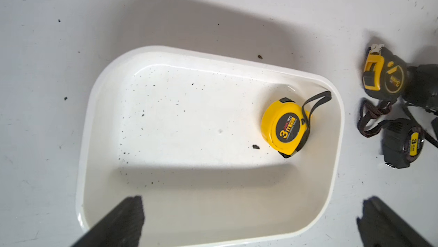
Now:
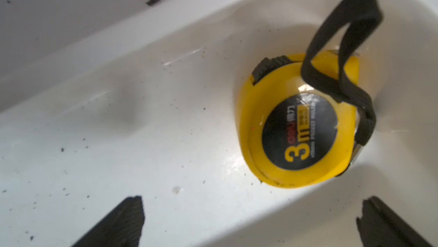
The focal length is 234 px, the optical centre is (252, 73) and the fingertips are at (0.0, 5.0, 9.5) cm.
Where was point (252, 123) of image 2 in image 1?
[276, 115]
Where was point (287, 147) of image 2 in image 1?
[282, 130]
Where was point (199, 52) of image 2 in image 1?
[264, 82]
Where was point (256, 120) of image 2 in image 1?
[277, 115]
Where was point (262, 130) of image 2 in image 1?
[278, 119]
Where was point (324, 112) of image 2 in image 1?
[297, 124]
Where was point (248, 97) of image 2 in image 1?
[276, 106]
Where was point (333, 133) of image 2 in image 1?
[296, 134]
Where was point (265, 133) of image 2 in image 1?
[278, 121]
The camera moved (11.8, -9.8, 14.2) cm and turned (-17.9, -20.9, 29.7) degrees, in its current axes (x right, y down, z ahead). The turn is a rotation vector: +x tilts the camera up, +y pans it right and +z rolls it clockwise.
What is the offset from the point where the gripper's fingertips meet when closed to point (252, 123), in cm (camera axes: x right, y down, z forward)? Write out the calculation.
Same point in image 1: (276, 115)
Lens distortion: small
Corrected for the turn = (276, 115) rotated by (17.9, 20.9, -29.7) degrees = (368, 1)
Disparity in y = 1 − 123 = -122 px
Pixels from centre = 1 − 73 = -72 px
Depth = (focal length × move down − pixels from centre × move ahead) / disparity = (234 × (-9.8) − (-72) × 14.2) / (-122) = (-2293.2 − (-1022.4)) / (-122) = -1270.8 / (-122) = 10.4 cm
Right of the camera = (x − centre x) × depth / focal length = (252 − 252) × 10.4 / 234 = 0.0 cm
Down from the camera = (y − centre y) × depth / focal length = (123 − 73) × 10.4 / 234 = 2.2 cm
Offset = (right, down, depth) − fingertips = (0.0, 2.2, 10.4) − (0.0, 5.0, 9.5) = (0.0, -2.8, 0.9) cm
Would the fingertips close on that exact spot? no
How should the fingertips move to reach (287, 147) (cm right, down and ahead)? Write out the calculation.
Same point in image 1: (282, 130)
Lens distortion: small
Corrected for the turn = (282, 130) rotated by (17.9, 20.9, -29.7) degrees = (382, 12)
Disparity in y = 12 − 147 = -135 px
Pixels from centre = 12 − 73 = -61 px
Depth = (focal length × move down − pixels from centre × move ahead) / disparity = (234 × (-9.8) − (-61) × 14.2) / (-135) = (-2293.2 − (-866.2)) / (-135) = -1427 / (-135) = 10.6 cm
Right of the camera ≈ 1.6 cm
Down from the camera ≈ 3.1 cm
Offset = (right, down, depth) − fingertips = (1.6, 3.1, 10.6) − (0.0, 5.0, 9.5) = (1.6, -1.9, 1.1) cm
Would the fingertips close on that exact spot? no
